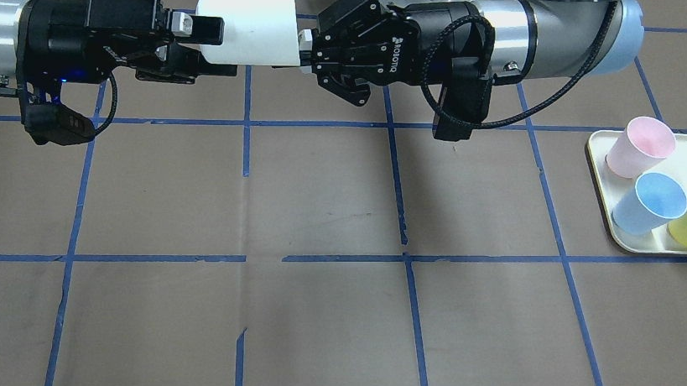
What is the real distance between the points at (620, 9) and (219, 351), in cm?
60.8
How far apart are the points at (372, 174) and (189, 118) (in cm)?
31.3
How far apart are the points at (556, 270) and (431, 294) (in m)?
0.196
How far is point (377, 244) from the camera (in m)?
0.870
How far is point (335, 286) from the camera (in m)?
0.835
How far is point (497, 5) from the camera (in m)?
0.524
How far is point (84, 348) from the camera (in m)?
0.778
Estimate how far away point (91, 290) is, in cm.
82.0
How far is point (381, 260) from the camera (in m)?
0.861
